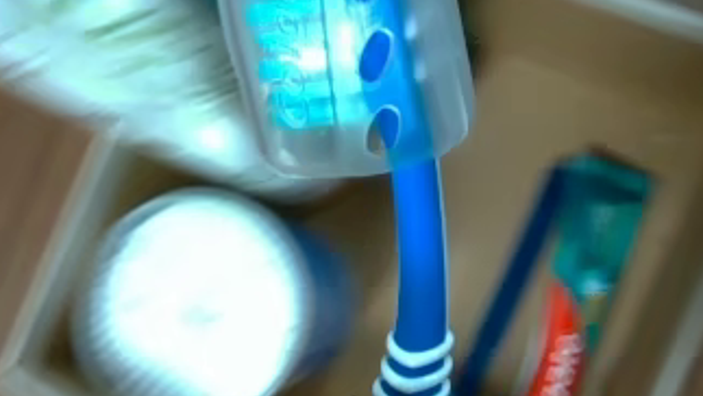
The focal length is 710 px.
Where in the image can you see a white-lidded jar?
(192,312)

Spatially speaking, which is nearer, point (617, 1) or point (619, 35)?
point (617, 1)

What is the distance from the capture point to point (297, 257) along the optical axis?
0.783 ft

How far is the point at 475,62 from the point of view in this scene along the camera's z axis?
0.303 meters

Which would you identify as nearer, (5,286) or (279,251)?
(279,251)

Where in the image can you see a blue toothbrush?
[410,270]

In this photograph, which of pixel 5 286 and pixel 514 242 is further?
pixel 5 286

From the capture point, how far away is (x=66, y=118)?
14.29 inches

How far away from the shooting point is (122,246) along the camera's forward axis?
0.248m

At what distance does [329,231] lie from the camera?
315 millimetres

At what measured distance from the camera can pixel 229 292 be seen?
0.239 m

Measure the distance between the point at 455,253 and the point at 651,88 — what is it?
0.103 m

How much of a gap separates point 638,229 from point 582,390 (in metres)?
0.068

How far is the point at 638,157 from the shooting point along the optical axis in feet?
0.921

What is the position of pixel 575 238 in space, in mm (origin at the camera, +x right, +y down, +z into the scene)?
(91, 16, 280)

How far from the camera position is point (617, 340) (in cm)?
27.7

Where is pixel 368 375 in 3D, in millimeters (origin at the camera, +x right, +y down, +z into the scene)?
(8, 76, 303)

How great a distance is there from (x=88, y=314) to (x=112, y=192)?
4.2 centimetres
